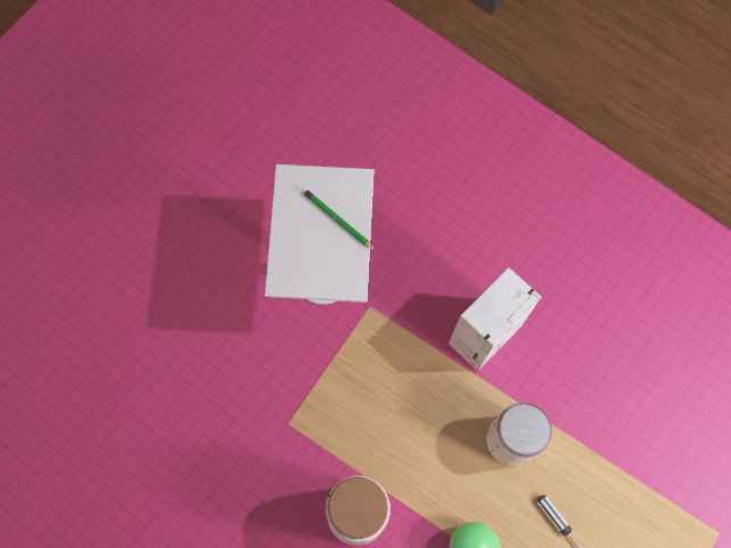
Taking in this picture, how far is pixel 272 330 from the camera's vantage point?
1.467 m

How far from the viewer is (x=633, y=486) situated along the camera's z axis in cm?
140.8

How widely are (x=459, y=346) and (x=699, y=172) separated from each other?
1.148 m

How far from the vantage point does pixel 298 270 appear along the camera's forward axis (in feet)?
4.234

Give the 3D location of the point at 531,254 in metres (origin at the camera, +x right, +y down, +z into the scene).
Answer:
(0.256, -0.031, 1.513)

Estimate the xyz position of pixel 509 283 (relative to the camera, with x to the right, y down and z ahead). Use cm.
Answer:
(19.5, 1.3, 132.7)

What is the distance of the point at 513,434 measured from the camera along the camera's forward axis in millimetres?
1316

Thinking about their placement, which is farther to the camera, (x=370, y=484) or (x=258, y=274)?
(x=258, y=274)

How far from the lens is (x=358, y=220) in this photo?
4.309ft

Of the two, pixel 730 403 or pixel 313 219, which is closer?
pixel 313 219

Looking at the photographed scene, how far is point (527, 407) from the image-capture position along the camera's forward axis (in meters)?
1.328

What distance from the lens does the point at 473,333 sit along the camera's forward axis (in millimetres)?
1330

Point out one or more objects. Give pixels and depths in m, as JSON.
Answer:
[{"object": "jar", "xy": [358, 509], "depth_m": 1.252}, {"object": "screwdriver", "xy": [555, 516], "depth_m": 1.376}, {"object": "can", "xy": [519, 434], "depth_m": 1.316}, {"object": "box", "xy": [493, 319], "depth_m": 1.312}]

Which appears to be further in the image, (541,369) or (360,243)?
(541,369)

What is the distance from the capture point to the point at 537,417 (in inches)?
52.13

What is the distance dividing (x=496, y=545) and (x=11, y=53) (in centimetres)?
109.6

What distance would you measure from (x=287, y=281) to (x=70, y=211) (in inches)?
17.45

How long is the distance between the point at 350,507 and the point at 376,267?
15.69 inches
